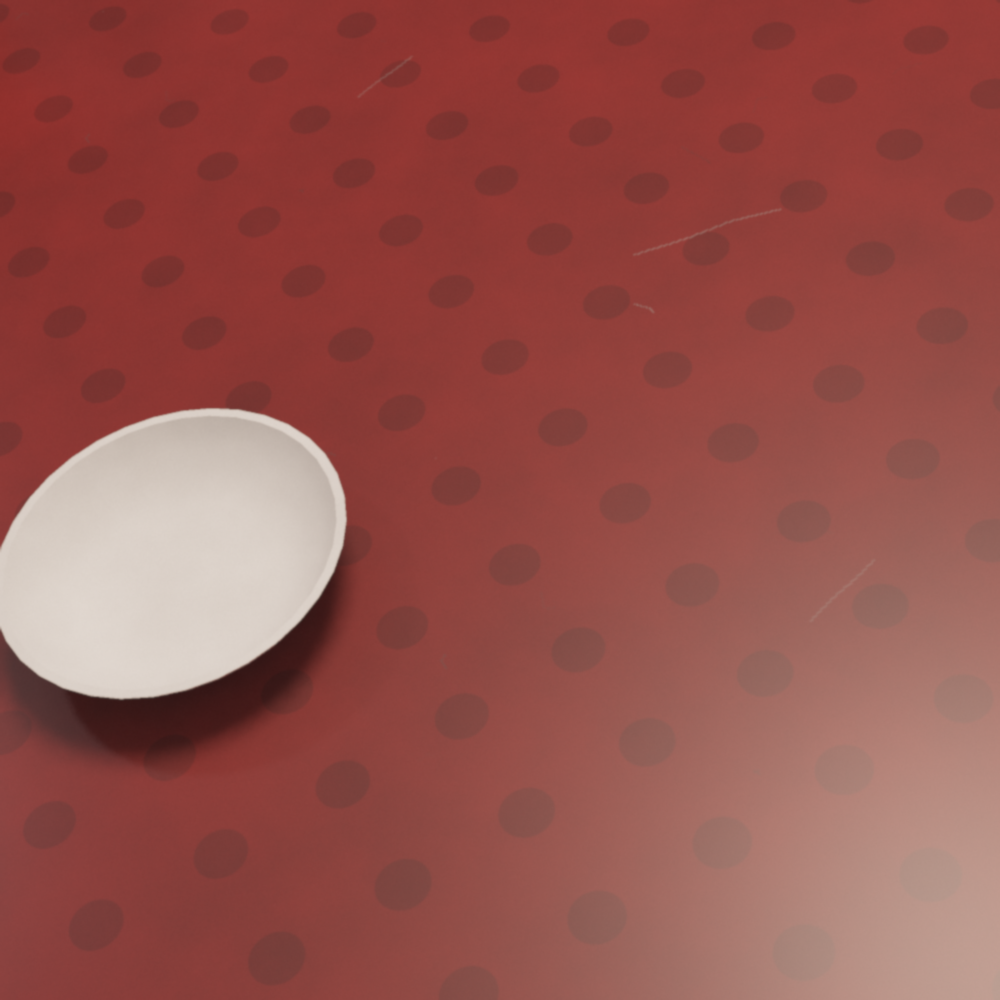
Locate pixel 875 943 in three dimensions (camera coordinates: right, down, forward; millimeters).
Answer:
(98, 116, 553)

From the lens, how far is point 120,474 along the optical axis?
69.9 centimetres

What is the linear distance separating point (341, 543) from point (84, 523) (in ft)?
0.320

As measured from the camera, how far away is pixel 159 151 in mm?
824

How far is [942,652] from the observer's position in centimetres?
60.6

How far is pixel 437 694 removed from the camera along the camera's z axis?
0.632 metres

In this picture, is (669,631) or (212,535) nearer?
(669,631)

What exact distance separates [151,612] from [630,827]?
0.576 feet

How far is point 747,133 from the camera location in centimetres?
76.3

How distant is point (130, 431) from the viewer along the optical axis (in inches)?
27.49

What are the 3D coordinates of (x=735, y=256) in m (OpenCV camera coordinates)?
(0.080, -0.083, 0.725)

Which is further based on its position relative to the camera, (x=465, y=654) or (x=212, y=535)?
(x=212, y=535)

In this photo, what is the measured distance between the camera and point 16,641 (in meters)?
0.650

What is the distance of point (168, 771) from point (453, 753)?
0.087m

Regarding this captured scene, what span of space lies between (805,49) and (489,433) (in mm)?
208

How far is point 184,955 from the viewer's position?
59.2 centimetres

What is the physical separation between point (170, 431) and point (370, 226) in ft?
0.402

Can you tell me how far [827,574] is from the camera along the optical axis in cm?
63.2

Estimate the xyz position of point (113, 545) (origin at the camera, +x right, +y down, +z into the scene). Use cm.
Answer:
(-12.6, 1.5, 69.1)

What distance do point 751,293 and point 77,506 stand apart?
0.769ft
